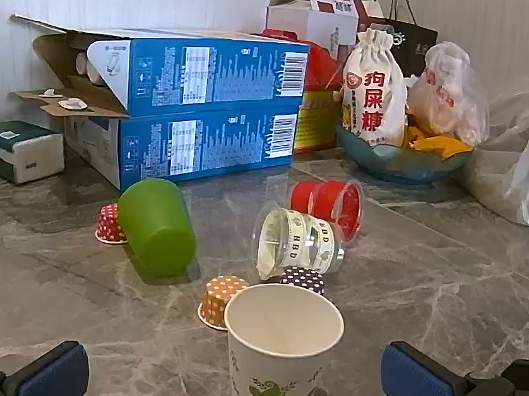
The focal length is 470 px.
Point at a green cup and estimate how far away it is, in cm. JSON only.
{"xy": [154, 219], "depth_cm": 42.8}
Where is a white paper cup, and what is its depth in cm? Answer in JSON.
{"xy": [284, 330], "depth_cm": 30.2}
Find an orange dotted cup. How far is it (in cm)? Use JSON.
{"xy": [218, 285], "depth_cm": 39.0}
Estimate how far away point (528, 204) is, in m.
0.603
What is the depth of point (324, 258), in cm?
43.7
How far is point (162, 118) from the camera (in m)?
0.599
